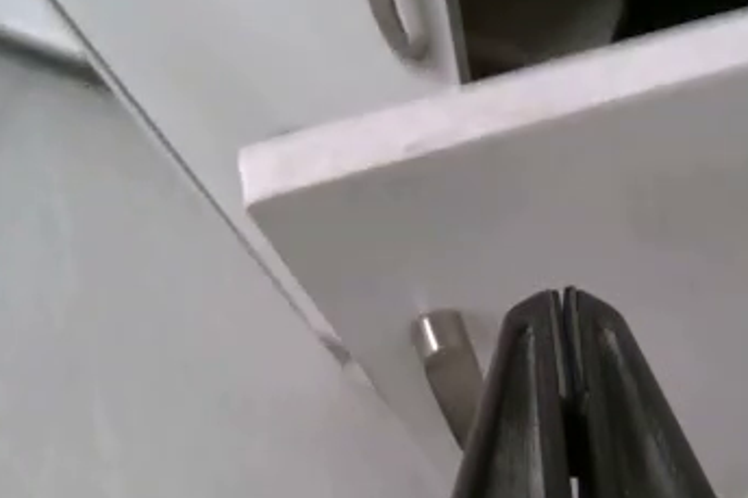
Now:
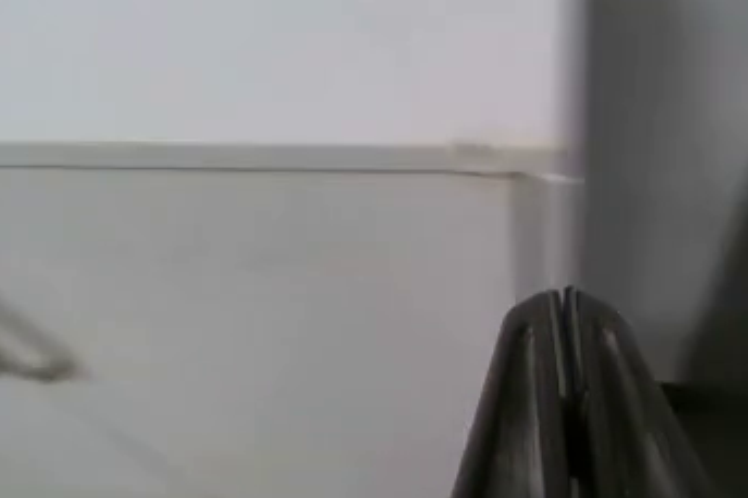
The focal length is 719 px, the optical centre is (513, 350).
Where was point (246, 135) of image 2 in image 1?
out of view
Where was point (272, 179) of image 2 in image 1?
out of view
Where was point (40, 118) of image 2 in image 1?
out of view
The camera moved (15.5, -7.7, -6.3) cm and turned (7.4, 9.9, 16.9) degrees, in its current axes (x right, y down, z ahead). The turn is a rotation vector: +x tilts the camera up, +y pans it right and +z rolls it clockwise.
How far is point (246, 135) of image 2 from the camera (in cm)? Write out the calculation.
Match in image 1: out of view, so can't triangulate
Depth ≈ 24.4 cm
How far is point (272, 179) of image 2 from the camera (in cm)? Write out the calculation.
Match in image 1: out of view, so can't triangulate
Depth ≈ 25.6 cm
